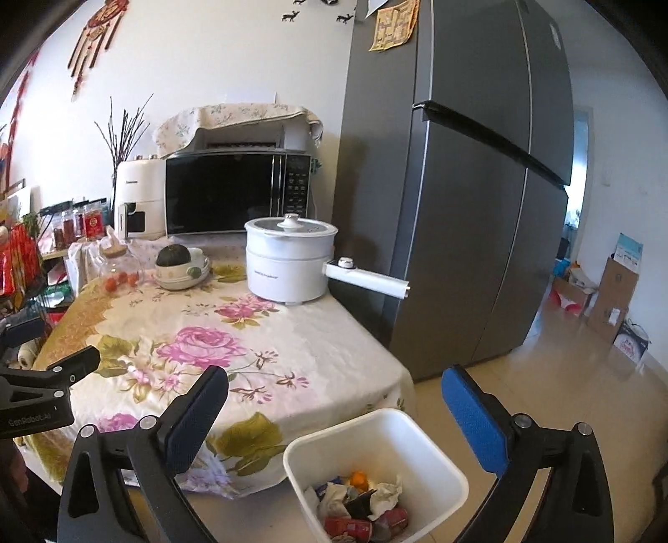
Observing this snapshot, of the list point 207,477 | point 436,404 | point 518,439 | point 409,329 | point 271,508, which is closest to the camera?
point 518,439

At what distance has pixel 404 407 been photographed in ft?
1.424

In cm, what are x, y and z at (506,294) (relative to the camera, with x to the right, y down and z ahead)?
(59.3, 0.3, 75.5)

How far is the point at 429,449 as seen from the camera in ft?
1.095

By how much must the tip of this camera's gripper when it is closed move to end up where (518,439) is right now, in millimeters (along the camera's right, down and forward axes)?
(57, 10, -73)

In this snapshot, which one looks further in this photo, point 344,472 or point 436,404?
point 436,404

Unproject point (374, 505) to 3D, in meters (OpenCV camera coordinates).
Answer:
(0.072, 0.390, 0.352)

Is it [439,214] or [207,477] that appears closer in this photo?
[207,477]

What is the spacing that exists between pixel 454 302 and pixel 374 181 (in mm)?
412

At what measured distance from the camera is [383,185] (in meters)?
0.644

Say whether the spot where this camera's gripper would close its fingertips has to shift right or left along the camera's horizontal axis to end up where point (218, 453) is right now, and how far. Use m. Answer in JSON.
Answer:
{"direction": "left", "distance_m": 0.168}

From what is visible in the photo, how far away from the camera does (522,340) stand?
969 mm

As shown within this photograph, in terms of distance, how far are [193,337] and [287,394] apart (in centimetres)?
23.3

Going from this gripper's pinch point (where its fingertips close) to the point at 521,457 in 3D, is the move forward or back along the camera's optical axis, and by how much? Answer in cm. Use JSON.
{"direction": "back", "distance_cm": 8.1}

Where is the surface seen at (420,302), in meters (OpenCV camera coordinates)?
(0.215, 0.021, 0.629)

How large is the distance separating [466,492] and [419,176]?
0.587 metres

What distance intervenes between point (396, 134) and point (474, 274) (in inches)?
17.22

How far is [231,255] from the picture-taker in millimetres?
775

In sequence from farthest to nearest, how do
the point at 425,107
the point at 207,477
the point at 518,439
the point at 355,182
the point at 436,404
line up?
1. the point at 355,182
2. the point at 436,404
3. the point at 425,107
4. the point at 207,477
5. the point at 518,439

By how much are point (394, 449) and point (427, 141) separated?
62.0cm

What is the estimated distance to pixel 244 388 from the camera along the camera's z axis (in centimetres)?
35.3

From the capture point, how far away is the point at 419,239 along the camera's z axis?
54.7 centimetres

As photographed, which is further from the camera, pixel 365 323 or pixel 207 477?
pixel 365 323

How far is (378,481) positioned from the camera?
0.465 meters

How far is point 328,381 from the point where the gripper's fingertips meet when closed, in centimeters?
28.3

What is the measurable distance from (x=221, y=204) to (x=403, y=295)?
1.846 feet

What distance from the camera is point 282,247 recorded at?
0.539 metres
